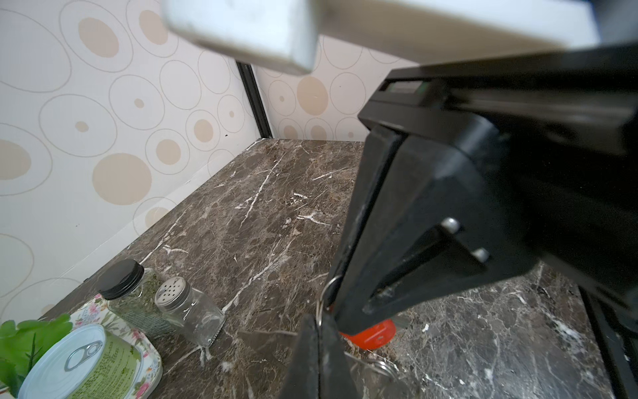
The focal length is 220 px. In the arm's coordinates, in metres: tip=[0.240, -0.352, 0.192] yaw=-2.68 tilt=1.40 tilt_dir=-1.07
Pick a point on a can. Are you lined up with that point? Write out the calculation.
Can: at (89, 366)
Going straight down, the gripper lands: below the image
Error right in the image ≈ -0.255 m
Error up in the image ≈ 0.043 m
Image right, in the arm's axes = (cos(yaw), sin(yaw)) = (cos(-2.68), sin(-2.68)) = (-0.895, -0.445)
Image up, in the arm's axes = (-sin(yaw), cos(yaw)) = (0.445, -0.895)
Move = error right × image right + error up × image up = -0.255 × (-0.895, -0.445) + 0.043 × (0.445, -0.895) = (0.247, 0.075) m
New position = tip + move = (0.240, -0.352) + (0.247, 0.075) = (0.487, -0.277) m
Length of the move = √(0.247² + 0.075²) = 0.258 m
Lined up (within 0.02 m)? 0.258 ≥ 0.02, so no
